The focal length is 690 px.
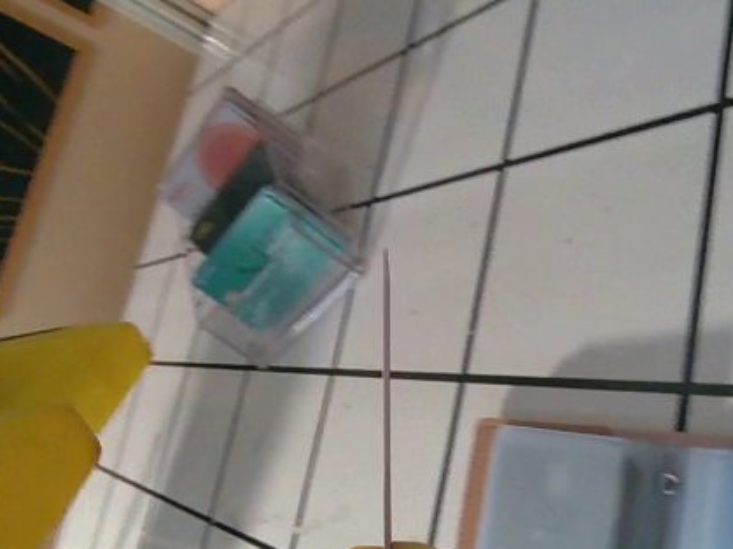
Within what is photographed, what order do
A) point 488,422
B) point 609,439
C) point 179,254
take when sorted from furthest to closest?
point 179,254
point 488,422
point 609,439

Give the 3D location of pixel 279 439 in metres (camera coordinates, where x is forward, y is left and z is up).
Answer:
(0.395, 0.051, -0.096)

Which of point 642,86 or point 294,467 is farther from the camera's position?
point 294,467

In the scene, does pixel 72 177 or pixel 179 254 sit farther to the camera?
pixel 72 177

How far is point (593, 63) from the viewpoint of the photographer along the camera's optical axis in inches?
11.70

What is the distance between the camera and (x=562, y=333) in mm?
261

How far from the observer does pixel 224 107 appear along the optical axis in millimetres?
406

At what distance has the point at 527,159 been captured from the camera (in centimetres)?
31.2

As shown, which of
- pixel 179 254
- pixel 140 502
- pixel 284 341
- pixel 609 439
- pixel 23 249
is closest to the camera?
pixel 609 439

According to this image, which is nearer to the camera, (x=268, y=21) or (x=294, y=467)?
(x=294, y=467)

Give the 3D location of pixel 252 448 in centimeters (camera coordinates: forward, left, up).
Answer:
(41.5, 6.9, -10.6)

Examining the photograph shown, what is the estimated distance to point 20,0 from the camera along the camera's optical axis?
0.764m

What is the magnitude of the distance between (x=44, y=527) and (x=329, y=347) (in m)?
0.263

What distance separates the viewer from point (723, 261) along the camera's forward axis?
0.723ft

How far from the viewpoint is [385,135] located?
413 millimetres

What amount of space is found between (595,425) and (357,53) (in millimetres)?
326

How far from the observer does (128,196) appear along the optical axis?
805mm

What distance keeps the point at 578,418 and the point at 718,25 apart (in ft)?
0.494

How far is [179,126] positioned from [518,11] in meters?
0.500

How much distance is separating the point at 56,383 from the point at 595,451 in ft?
0.597

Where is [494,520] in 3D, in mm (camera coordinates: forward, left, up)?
(247, -47, -90)

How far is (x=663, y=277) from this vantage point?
0.772 ft
